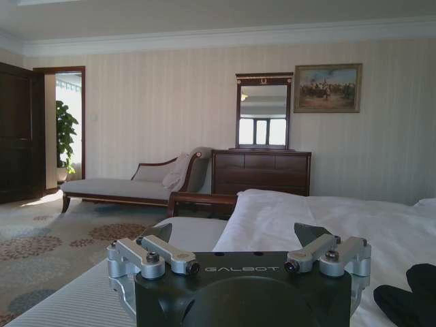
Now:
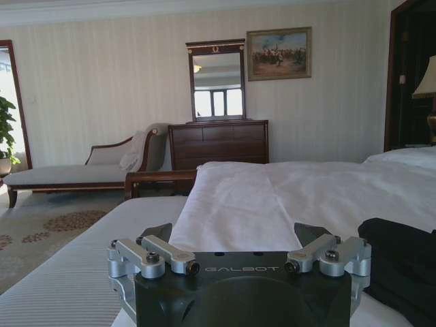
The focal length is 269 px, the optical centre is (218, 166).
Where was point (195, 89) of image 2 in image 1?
[240, 117]
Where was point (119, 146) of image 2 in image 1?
[164, 166]
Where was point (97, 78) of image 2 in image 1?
[152, 101]
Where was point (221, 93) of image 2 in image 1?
[265, 122]
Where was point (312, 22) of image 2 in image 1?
[363, 58]
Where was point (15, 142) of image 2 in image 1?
[73, 154]
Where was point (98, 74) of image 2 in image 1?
[153, 98]
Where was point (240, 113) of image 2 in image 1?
[283, 143]
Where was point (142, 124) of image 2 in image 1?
[187, 146]
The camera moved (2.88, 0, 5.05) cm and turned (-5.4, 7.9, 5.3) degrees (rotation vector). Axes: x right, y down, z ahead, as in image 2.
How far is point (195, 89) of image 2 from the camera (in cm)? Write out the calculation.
In image 1: (240, 117)
Lens distortion: small
With the camera's turn undone = (240, 117) rotated by (5.4, -7.9, -5.3) degrees = (197, 90)
Parallax in x = 197 - 195 = 2 px, too small to triangulate
Depth ≈ 337.5 cm
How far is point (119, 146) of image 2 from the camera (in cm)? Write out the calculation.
In image 1: (164, 166)
Lens distortion: small
With the camera's turn undone = (164, 166) rotated by (5.4, -7.9, -5.3) degrees = (123, 147)
Parallax in x = 123 - 119 = 4 px, too small to triangulate
Depth ≈ 343.8 cm
